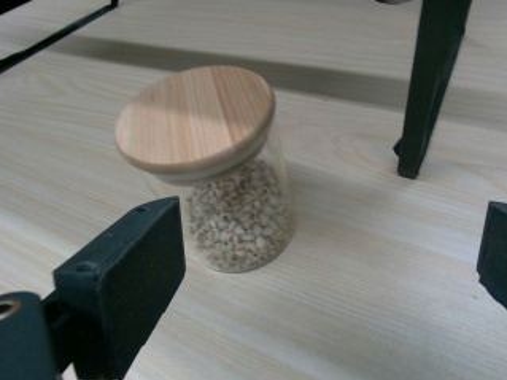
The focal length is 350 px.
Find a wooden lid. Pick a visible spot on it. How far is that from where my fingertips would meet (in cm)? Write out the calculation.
Where the fingertips would meet: at (325, 210), depth: about 11.2 cm
Wooden lid: at (194, 123), depth: about 13.6 cm
Ahead = object depth - fingertip depth = 13.6 - 11.2 = 2.4 cm
Right of the fingertips: about -5.0 cm
Down from the fingertips: about -3.3 cm
Straight-line distance = sqrt(ahead^2 + right^2 + down^2) = sqrt(2.4^2 + (-5.0)^2 + (-3.3)^2) = 6.5 cm
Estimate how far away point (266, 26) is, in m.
0.386
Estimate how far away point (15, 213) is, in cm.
23.7
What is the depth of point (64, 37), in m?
0.430
